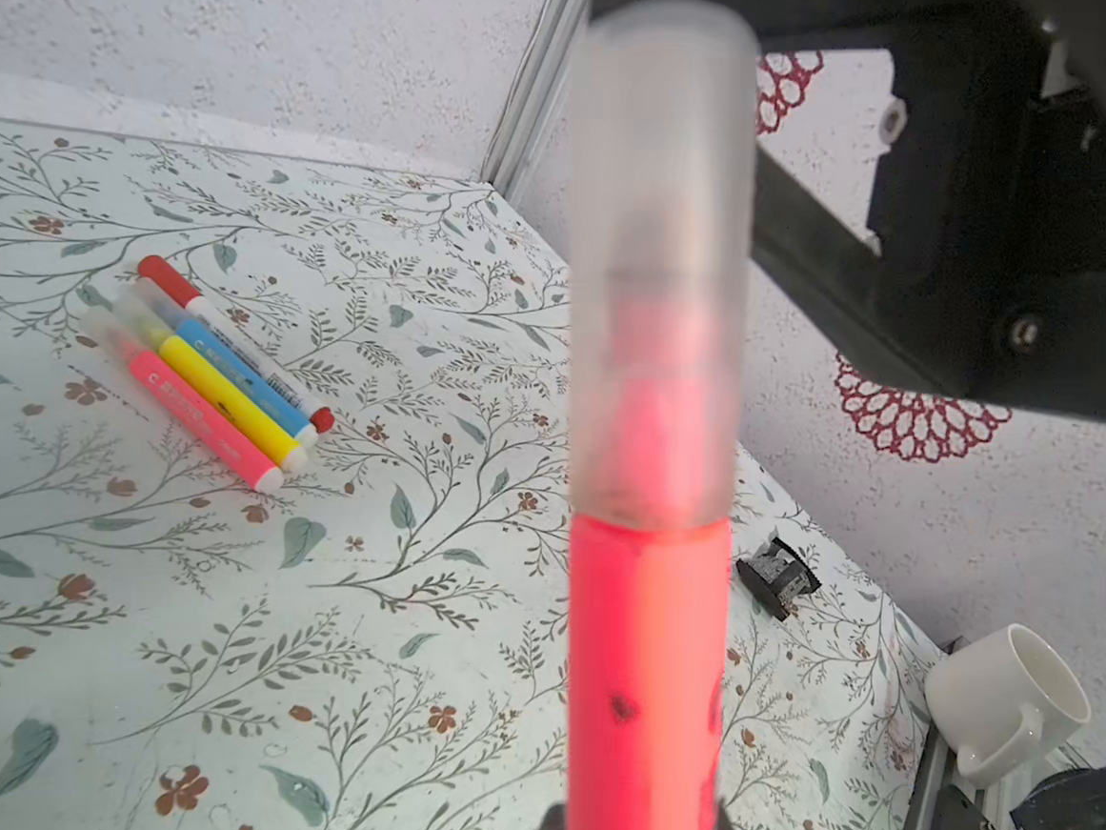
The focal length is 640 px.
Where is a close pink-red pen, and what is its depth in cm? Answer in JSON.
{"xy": [633, 507], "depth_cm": 5.3}
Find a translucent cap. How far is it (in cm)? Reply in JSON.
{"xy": [640, 117], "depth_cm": 4.8}
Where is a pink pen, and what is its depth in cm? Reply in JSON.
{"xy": [151, 372], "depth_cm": 33.9}
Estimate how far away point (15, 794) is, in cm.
21.7
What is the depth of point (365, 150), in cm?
65.8
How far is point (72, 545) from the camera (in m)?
0.276
